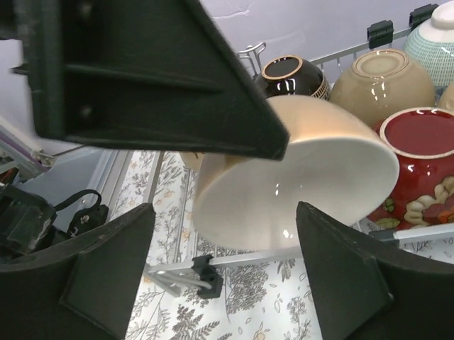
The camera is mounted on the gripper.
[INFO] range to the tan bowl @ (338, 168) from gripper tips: 0.063 m
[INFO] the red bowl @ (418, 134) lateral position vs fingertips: 0.149 m right
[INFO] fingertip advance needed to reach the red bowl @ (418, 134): 0.079 m
